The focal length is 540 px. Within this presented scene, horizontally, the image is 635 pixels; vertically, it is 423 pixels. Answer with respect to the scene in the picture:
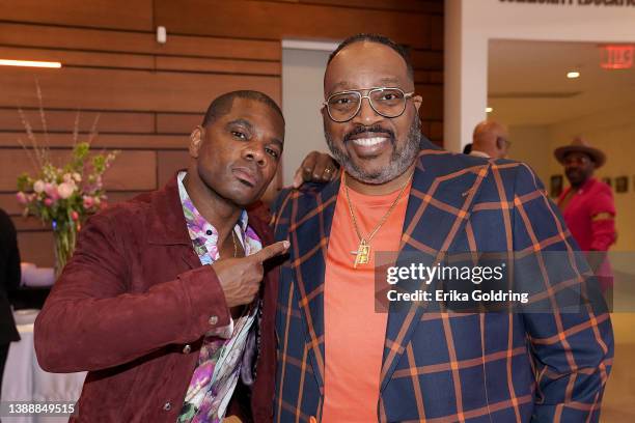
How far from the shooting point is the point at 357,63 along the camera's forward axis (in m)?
1.46

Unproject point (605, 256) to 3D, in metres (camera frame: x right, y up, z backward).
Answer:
(1.17, -0.18, -2.20)

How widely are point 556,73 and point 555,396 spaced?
6967 mm

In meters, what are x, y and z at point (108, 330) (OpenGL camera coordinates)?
(-0.40, -0.23, -1.04)

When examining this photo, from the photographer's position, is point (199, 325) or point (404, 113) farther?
point (404, 113)

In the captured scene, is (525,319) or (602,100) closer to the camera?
(525,319)

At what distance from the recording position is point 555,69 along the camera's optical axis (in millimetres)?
7051

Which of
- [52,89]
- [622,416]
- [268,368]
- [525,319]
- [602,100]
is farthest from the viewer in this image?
[602,100]

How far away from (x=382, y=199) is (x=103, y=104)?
382 cm

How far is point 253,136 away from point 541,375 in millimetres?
934

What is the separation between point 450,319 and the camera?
1277mm

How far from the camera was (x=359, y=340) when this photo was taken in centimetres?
135

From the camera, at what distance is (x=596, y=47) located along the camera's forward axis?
5566 millimetres

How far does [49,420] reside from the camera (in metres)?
2.69

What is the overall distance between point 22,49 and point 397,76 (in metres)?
4.09

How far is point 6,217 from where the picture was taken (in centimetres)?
276

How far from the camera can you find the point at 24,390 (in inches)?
108

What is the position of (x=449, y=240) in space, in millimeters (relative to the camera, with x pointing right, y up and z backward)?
(322, -70, -1318)

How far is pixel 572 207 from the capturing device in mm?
4203

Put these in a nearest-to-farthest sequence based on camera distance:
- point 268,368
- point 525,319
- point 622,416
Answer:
point 525,319
point 268,368
point 622,416

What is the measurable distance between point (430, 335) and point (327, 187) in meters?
0.58

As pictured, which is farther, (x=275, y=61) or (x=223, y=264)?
(x=275, y=61)

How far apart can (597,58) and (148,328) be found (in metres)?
6.63
